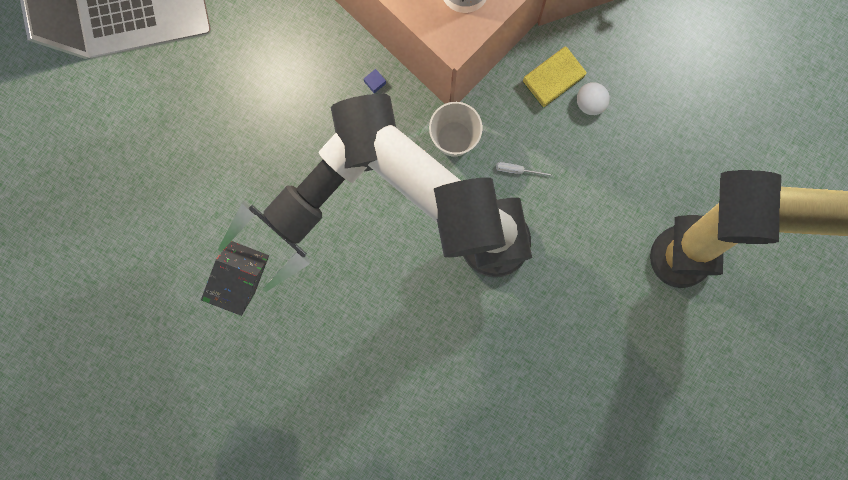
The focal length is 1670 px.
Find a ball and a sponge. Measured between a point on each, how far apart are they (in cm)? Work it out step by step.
Ball: at (593, 98), depth ≈ 285.8 cm
Sponge: at (554, 76), depth ≈ 288.3 cm
Gap in the image plane ≈ 7.6 cm
Depth gap = 288.3 - 285.8 = 2.5 cm
Straight-line distance = √(gap in the image plane² + depth gap²) = √(7.6² + 2.5²) = 8.0 cm
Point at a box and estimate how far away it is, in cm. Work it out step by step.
Location: (235, 278)
Edges: (212, 269), (257, 286)
Apparent size = √((257 - 212)² + (286 - 269)²) = 48 px
Physical size ≈ 7.1 cm
Distance from the camera = focal length × physical size / apparent size = 1670 × 7.1 / 48 = 247.0 cm
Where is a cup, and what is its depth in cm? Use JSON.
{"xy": [455, 128], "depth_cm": 290.4}
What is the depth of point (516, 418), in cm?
285.2
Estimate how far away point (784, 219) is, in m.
2.224
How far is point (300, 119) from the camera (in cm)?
290.9
